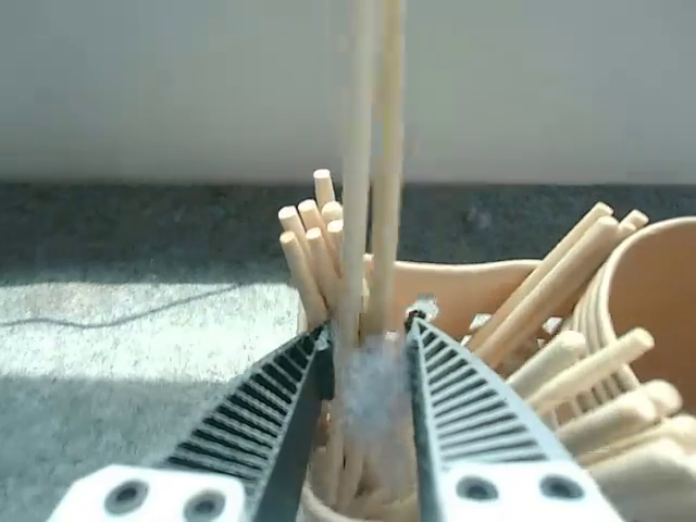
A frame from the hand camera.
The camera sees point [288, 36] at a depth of 30.4 centimetres.
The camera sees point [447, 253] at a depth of 36.6 centimetres.
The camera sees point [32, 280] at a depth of 32.3 centimetres.
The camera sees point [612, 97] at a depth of 35.2 centimetres.
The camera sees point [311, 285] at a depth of 12.6 centimetres.
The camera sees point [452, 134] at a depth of 37.0 centimetres.
